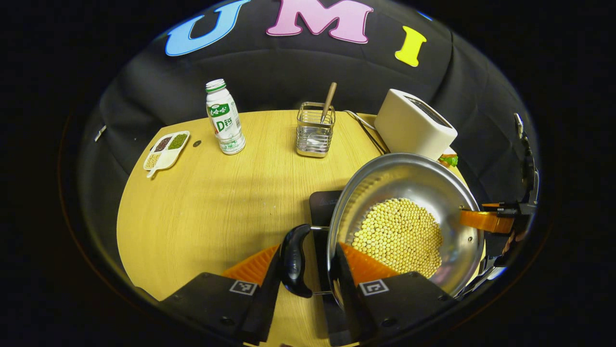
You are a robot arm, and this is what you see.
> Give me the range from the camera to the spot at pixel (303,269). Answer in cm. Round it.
11
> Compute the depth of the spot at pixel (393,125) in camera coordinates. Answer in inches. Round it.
14
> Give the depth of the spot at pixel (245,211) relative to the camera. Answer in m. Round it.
0.25
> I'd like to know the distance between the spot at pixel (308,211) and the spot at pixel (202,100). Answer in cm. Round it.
58
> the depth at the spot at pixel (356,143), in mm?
398
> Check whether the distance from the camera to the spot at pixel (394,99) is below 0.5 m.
yes
